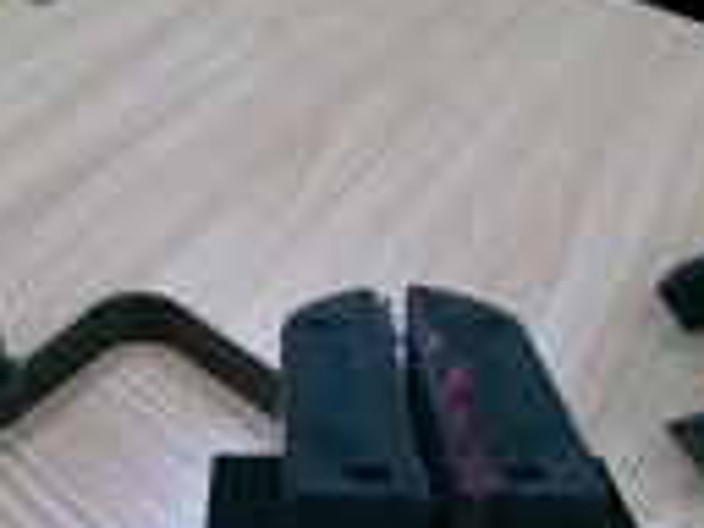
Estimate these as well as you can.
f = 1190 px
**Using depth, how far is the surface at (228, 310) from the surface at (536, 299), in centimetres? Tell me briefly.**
Approximately 10.5 cm.

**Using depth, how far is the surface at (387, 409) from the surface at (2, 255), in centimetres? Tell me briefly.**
Approximately 34.5 cm.

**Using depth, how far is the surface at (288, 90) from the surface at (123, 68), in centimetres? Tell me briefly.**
Approximately 7.0 cm.

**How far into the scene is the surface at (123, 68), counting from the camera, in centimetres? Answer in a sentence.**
It's about 49.2 cm away.

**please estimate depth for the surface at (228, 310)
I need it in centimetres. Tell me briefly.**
About 39.8 cm from the camera.

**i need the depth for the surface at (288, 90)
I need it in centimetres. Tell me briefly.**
Roughly 48.7 cm.

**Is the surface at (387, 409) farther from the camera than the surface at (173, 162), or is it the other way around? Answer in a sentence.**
The surface at (173, 162) is further.

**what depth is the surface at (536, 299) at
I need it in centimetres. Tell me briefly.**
Close to 41.0 cm.

